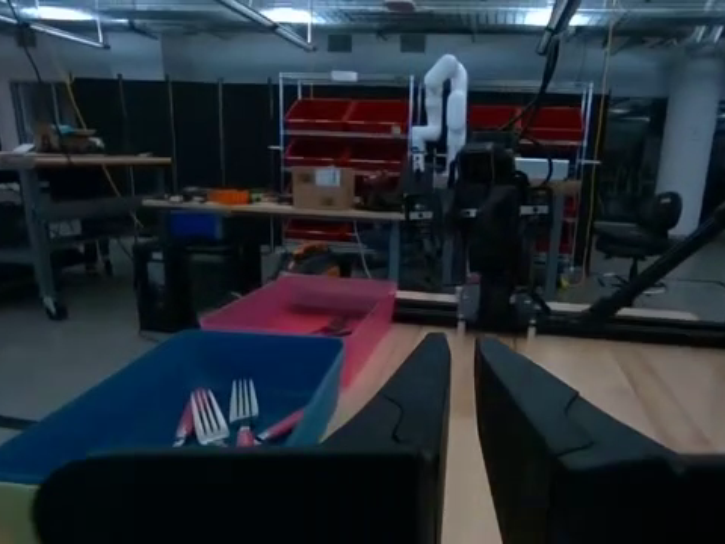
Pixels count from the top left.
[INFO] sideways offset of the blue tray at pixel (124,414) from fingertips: Left 280mm.
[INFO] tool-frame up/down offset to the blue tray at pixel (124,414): Down 206mm.
